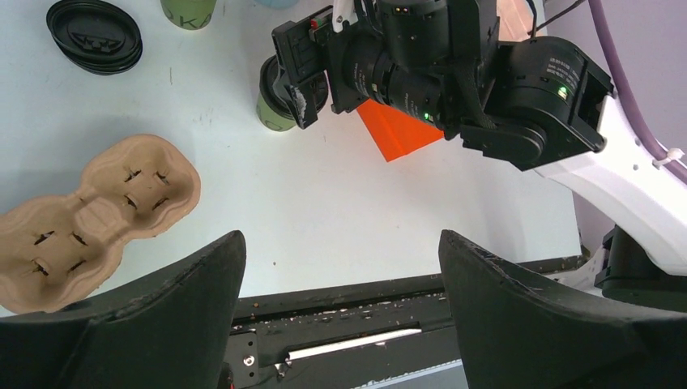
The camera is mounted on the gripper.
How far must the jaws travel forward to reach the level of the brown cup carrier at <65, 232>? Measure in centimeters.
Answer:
Roughly 13.1 centimeters ahead of the tips.
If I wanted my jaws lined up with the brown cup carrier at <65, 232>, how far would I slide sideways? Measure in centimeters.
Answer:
Approximately 30.9 centimeters left.
